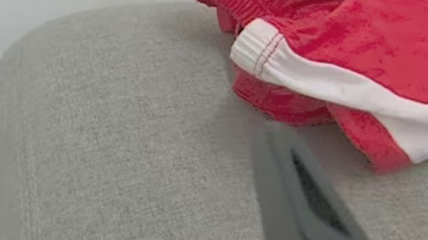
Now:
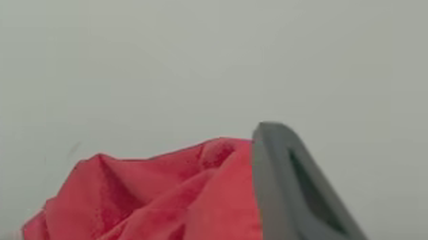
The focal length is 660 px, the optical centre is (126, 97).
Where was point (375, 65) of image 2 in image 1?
out of view
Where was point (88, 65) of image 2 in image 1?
out of view
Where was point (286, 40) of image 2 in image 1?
out of view
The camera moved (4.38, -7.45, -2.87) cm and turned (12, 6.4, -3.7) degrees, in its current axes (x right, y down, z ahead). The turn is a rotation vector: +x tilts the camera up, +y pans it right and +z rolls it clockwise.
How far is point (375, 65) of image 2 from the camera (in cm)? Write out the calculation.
Same point in image 1: out of view, so can't triangulate
Depth ≈ 65.6 cm
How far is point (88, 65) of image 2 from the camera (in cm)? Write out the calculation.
Same point in image 1: out of view, so can't triangulate
Depth ≈ 59.6 cm
